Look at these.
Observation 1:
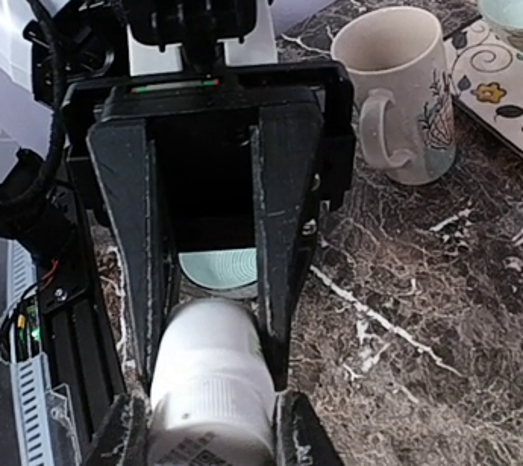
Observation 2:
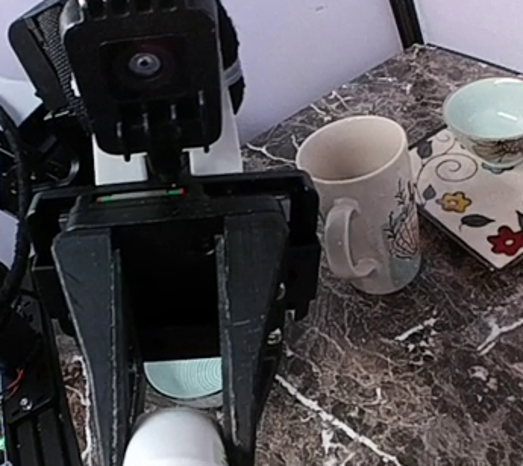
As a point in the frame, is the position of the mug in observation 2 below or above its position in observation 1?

Below.

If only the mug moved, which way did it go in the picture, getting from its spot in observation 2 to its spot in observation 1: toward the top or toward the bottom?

Toward the top.

